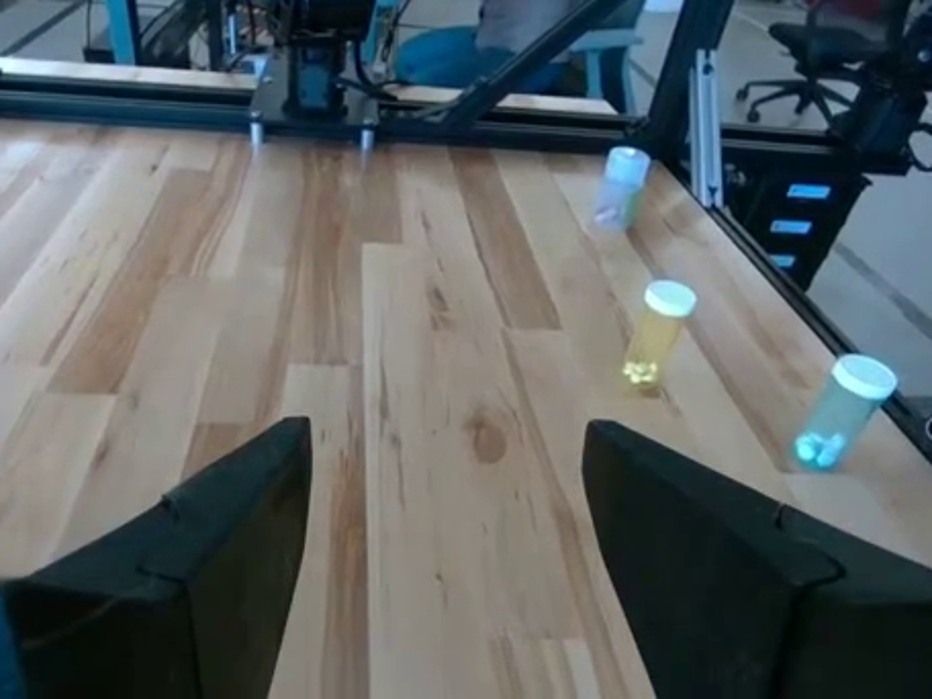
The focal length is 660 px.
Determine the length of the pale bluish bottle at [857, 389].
6.8 centimetres

